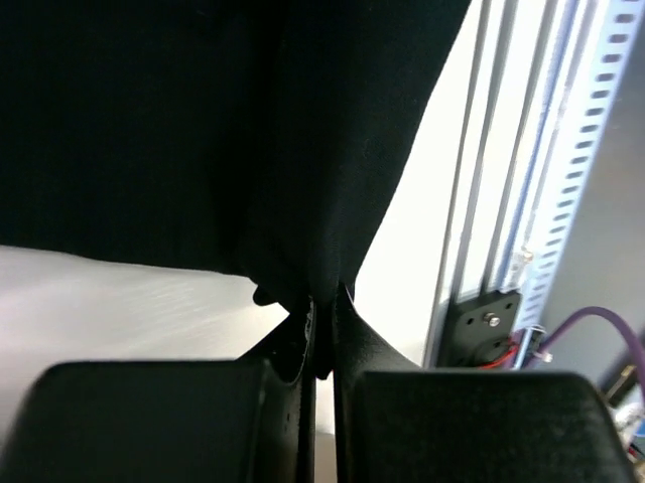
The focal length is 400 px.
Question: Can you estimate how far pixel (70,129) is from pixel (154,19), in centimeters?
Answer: 4.8 centimeters

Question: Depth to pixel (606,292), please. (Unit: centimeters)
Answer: 40.1 centimeters

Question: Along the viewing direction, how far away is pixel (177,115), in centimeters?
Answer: 15.0 centimeters

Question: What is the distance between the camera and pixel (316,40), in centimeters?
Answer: 14.7 centimeters

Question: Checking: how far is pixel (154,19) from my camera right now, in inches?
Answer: 5.2 inches

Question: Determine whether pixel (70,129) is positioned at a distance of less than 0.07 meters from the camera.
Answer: No

